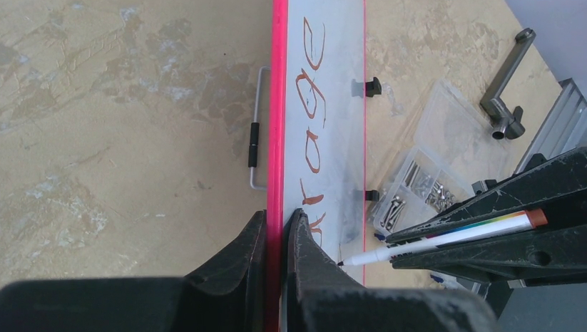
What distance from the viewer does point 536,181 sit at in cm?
16.9

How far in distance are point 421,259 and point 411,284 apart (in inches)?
11.34

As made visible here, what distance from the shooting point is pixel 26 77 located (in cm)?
30.1

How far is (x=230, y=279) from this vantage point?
7.3cm

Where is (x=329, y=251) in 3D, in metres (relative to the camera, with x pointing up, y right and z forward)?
(-0.058, 0.024, 0.208)

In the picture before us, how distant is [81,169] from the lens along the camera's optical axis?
1.019 feet

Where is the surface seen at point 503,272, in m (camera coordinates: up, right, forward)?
(-0.069, 0.136, 0.194)

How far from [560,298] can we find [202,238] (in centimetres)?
64.6

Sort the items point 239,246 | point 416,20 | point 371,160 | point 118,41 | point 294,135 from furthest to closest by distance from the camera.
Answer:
point 416,20 → point 371,160 → point 118,41 → point 294,135 → point 239,246

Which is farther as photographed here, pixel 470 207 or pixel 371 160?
pixel 371 160

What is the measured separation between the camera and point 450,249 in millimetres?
185

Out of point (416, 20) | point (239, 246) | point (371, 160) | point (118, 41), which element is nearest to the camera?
point (239, 246)

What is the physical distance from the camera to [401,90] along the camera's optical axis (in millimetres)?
464

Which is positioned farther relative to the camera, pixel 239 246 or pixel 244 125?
pixel 244 125

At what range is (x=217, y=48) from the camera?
370mm

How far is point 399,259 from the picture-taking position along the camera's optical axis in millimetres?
199

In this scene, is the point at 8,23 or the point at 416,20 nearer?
the point at 8,23

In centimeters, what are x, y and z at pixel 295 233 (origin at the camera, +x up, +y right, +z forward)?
(-2.5, 0.1, 11.3)

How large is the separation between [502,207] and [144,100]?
0.34 metres

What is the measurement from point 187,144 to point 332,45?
0.20 metres

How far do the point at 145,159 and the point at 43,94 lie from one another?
0.371 feet

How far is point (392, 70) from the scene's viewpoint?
461mm

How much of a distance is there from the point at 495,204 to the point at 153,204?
1.022ft
